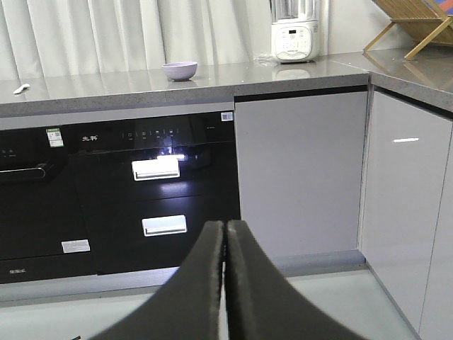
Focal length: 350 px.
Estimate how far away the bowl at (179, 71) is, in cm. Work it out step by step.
Real size ≈ 11.5 cm
Endpoints: (163, 71), (195, 71)
Size in pixels = 195 − 163 = 32 px
Distance = focal length × real size / size in pixels = 350 × 11.5 / 32 = 125.8 cm
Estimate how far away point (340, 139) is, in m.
1.255
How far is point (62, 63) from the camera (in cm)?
172.7
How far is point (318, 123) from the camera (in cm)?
122.8
